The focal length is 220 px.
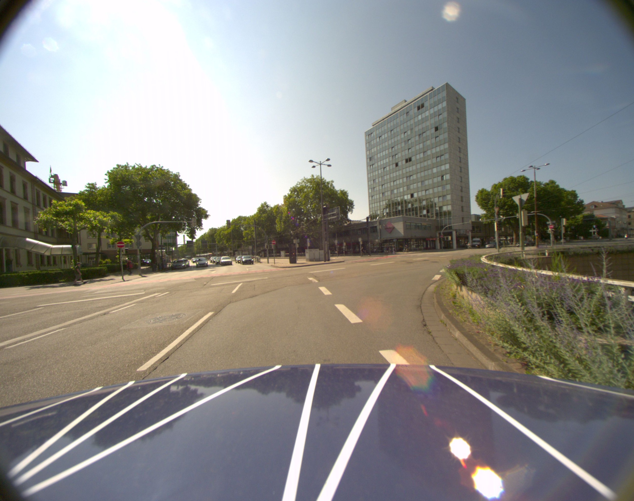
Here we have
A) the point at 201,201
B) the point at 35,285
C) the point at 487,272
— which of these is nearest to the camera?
the point at 487,272

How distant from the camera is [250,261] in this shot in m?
35.3

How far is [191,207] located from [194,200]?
144 centimetres

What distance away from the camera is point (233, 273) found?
19716 millimetres

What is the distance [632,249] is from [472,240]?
6090 centimetres

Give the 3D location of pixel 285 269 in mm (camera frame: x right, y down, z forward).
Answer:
(-3215, 1614, 21940)

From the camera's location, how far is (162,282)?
15.9 meters

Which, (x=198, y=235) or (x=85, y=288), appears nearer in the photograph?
(x=85, y=288)

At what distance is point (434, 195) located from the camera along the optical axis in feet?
205

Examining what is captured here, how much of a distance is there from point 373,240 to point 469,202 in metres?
32.2

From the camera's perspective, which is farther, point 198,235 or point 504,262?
point 198,235

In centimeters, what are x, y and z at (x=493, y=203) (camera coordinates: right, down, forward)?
(5291, -1486, 6734)

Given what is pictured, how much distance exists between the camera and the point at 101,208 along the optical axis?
33398 millimetres

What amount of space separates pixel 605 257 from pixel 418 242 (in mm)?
47535

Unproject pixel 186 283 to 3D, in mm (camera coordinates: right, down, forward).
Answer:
(-8536, 1964, 14414)

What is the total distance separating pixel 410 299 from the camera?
712cm

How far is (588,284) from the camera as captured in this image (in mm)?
12374

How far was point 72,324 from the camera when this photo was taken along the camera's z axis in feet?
20.0

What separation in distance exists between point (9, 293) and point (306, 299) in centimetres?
2227

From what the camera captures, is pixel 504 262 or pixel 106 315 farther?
pixel 504 262

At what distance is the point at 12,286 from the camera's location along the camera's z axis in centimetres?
1818

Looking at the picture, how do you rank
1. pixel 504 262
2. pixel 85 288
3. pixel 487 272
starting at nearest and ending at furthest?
pixel 487 272 → pixel 504 262 → pixel 85 288

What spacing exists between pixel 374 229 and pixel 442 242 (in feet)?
80.1
